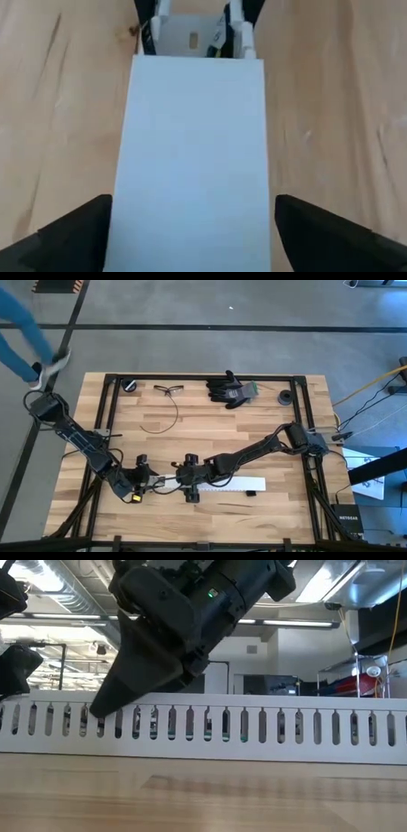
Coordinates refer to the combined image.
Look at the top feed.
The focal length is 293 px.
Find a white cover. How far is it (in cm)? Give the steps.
Pixel: (193, 163)
Edges: (114, 190), (267, 190)
Size in the image = 267 − 114 = 153 px
Real size ≈ 4.9 cm
Distance from the camera = focal length × real size ÷ size in the image = 293 × 4.9 ÷ 153 = 9.4 cm
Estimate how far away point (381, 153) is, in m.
0.15
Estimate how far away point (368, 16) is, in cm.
17.9
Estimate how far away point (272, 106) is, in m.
0.16
